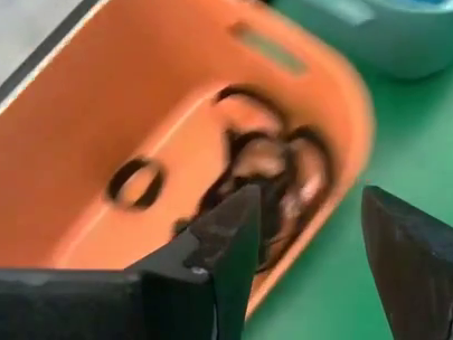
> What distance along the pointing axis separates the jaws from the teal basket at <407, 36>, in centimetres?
12.5 centimetres
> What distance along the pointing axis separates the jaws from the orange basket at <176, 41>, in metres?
0.179 metres
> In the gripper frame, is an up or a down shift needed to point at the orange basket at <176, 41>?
up
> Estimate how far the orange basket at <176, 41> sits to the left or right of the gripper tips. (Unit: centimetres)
8.0 centimetres to the left
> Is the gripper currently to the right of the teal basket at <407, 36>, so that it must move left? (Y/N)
N
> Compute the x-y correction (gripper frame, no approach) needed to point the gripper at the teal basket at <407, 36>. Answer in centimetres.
7.0 centimetres to the right; 4.1 centimetres up
